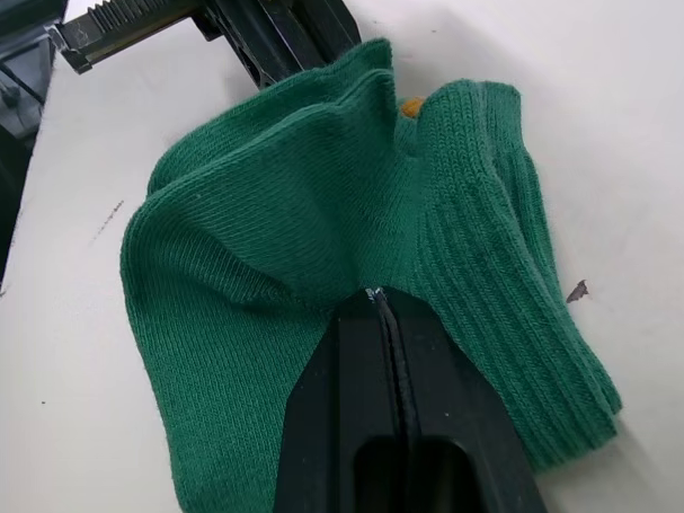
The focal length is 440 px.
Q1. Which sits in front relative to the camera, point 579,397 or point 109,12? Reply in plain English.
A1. Point 579,397 is nearer the lens.

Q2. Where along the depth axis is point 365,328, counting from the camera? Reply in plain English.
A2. Roughly 7.4cm from the viewpoint.

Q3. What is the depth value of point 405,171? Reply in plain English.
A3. Its depth is about 10.4cm.

